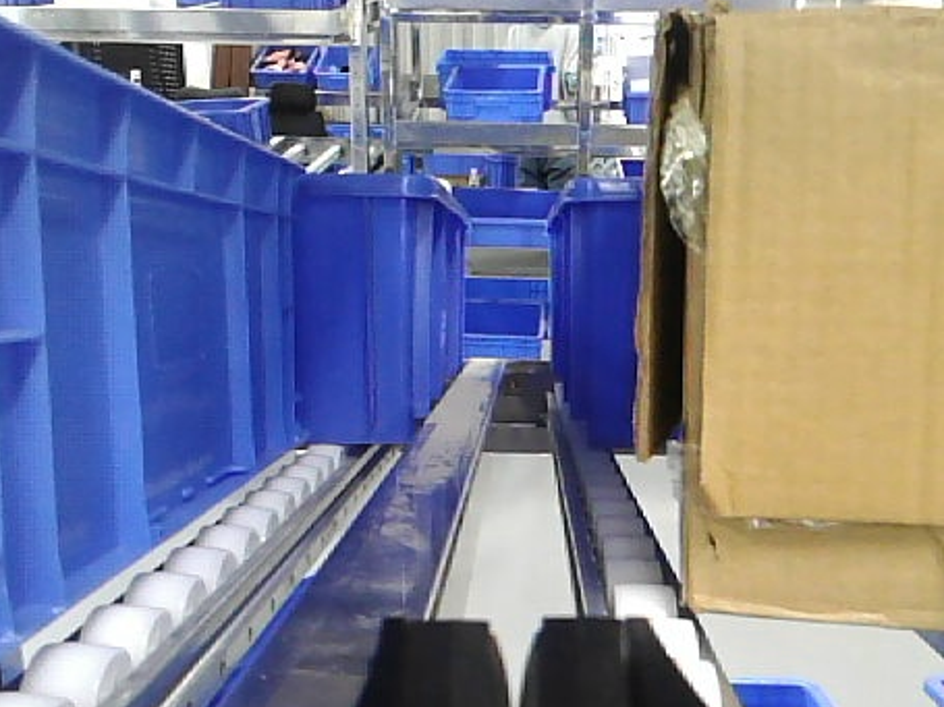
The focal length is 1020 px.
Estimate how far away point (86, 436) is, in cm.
34.7
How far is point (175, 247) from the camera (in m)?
0.42
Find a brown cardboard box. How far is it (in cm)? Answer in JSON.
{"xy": [930, 283], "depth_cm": 33.2}
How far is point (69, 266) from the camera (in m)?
0.33
